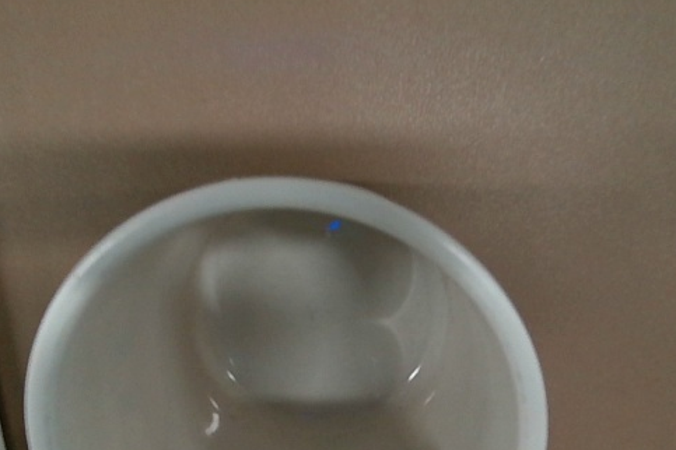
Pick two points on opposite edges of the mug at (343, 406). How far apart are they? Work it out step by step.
Physical span ≈ 10.2 cm
Opposite edges: (25, 406), (546, 406)
Apparent span = 546 - 25 = 521 px
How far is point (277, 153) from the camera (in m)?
0.168
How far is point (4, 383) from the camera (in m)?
0.191
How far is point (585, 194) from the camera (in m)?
0.170
